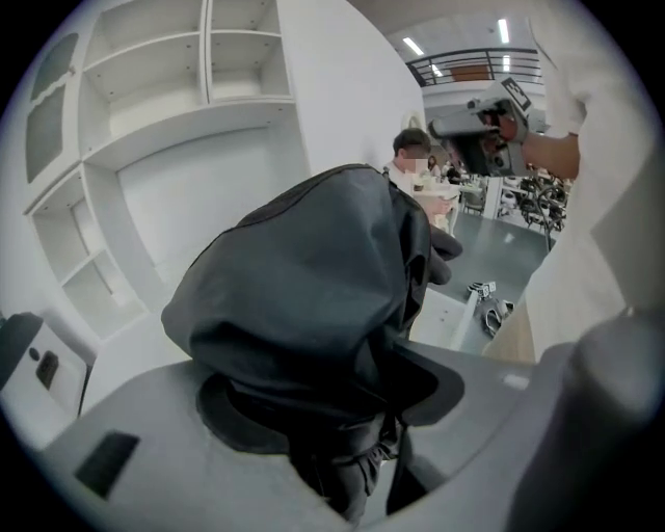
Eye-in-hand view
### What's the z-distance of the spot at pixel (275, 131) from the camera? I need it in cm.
55

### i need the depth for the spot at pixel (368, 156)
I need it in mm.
1006

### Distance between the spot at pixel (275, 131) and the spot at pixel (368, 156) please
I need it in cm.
71

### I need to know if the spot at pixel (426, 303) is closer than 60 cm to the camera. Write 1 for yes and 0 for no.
1

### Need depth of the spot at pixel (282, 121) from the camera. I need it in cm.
49

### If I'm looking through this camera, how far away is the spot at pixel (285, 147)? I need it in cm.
56

